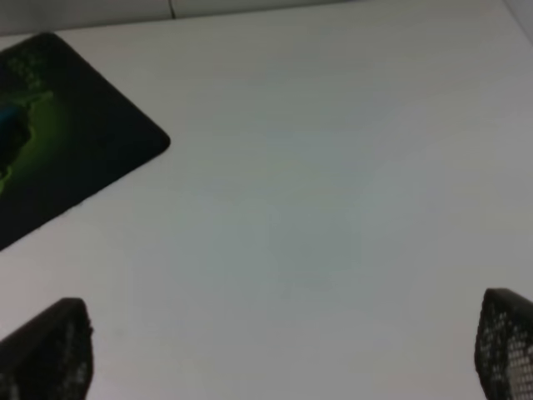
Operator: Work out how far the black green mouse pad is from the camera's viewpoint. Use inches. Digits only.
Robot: 20.6
